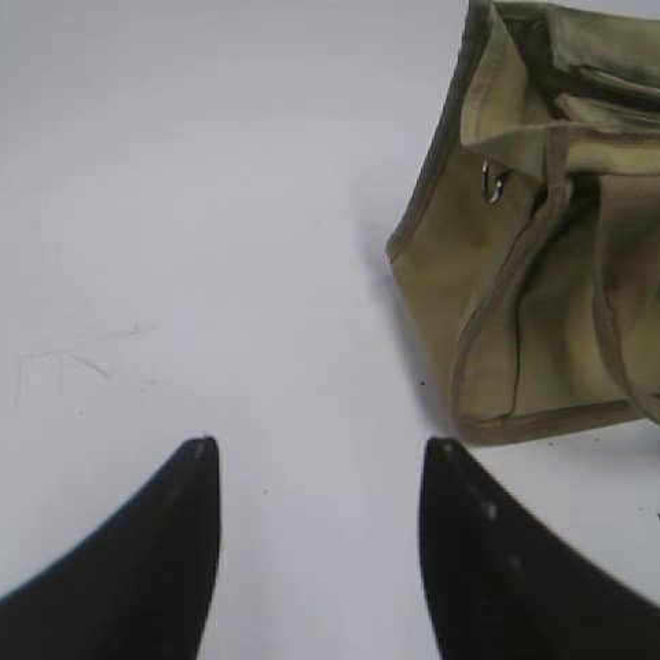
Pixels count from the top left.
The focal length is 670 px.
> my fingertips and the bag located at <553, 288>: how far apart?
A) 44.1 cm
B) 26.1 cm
B) 26.1 cm
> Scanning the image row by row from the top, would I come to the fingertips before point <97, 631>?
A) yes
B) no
A) yes
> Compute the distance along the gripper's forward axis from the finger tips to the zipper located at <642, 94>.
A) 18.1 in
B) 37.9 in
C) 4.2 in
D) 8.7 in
D) 8.7 in
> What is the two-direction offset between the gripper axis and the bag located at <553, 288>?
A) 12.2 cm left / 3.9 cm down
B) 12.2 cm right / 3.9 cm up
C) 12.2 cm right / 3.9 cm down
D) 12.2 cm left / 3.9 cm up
C) 12.2 cm right / 3.9 cm down
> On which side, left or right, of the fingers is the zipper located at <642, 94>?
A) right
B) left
A) right
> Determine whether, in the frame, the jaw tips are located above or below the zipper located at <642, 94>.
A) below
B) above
A) below
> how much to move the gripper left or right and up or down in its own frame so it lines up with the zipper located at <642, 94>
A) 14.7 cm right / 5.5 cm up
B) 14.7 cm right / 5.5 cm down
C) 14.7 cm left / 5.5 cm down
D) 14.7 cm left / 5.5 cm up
A) 14.7 cm right / 5.5 cm up
